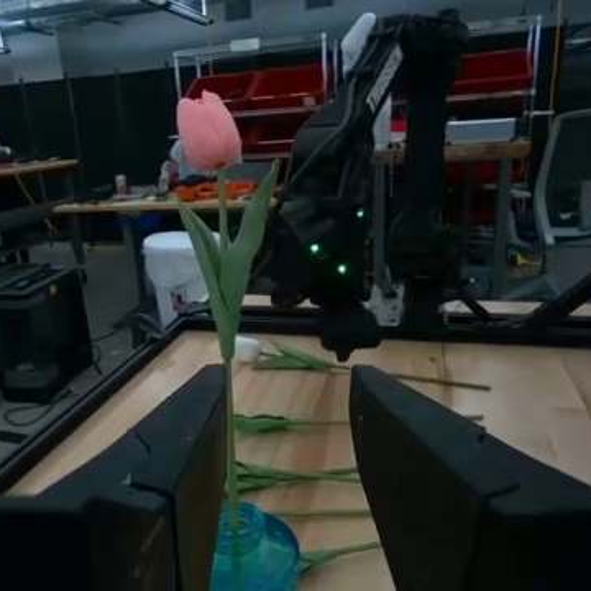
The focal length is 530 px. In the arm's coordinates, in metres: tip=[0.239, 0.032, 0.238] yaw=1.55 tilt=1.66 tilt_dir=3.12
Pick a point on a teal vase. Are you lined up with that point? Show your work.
Teal vase: pixel (265, 560)
Spot straight below the gripper: below the picture
Error right in the picture: about -0.009 m
Error up in the picture: about 0.146 m
Picture right, in the arm's axes = (cos(yaw), sin(yaw)) = (cos(1.55), sin(1.55)) = (0.021, 1.000)
Picture up, in the arm's axes = (-sin(yaw), cos(yaw)) = (-1.000, 0.021)
Move = error right * picture right + error up * picture up = -0.009 * (0.021, 1.000) + 0.146 * (-1.000, 0.021) = (-0.146, -0.006) m
New position = tip + move = (0.239, 0.032) + (-0.146, -0.006) = (0.093, 0.026) m
Length of the move = sqrt((-0.146)^2 + (-0.006)^2) = 0.146 m
Lined up (within 0.02 m)? 0.146 >= 0.02, so no
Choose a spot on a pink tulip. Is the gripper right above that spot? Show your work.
Pink tulip: pixel (209, 133)
Spot straight below the gripper: below the picture
Error right in the picture: about -0.031 m
Error up in the picture: about 0.206 m
Picture right, in the arm's axes = (cos(yaw), sin(yaw)) = (cos(1.55), sin(1.55)) = (0.021, 1.000)
Picture up, in the arm's axes = (-sin(yaw), cos(yaw)) = (-1.000, 0.021)
Move = error right * picture right + error up * picture up = -0.031 * (0.021, 1.000) + 0.206 * (-1.000, 0.021) = (-0.207, -0.027) m
New position = tip + move = (0.239, 0.032) + (-0.207, -0.027) = (0.032, 0.005) m
Length of the move = sqrt((-0.207)^2 + (-0.027)^2) = 0.209 m
Lined up (within 0.02 m)? 0.209 >= 0.02, so no
